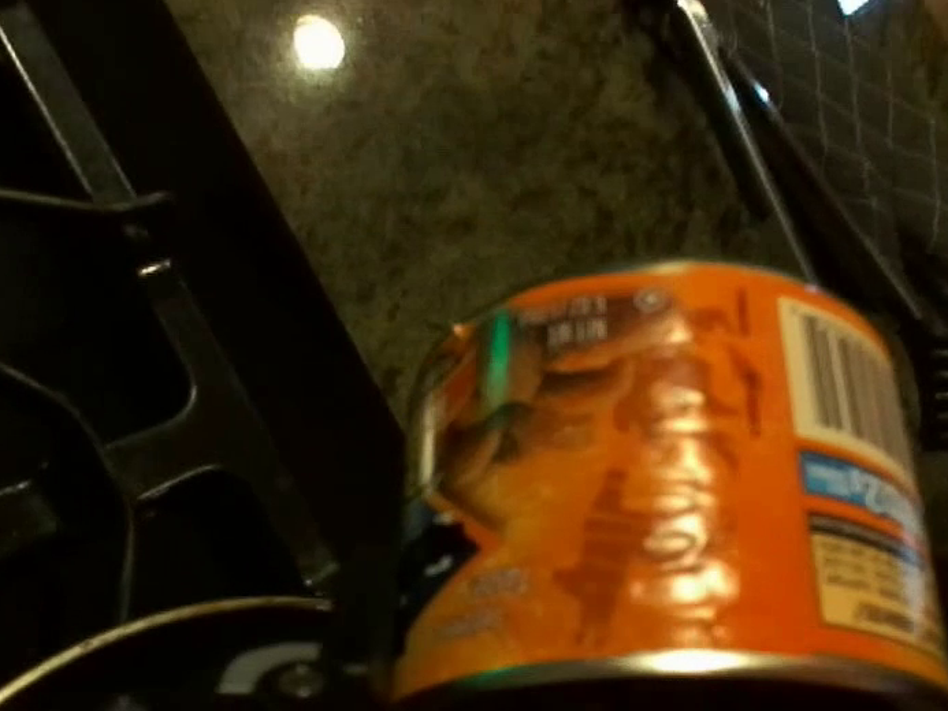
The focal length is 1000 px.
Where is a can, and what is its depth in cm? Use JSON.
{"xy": [664, 513], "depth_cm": 12.5}
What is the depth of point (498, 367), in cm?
14.4
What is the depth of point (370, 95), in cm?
42.7
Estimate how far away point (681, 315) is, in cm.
13.7
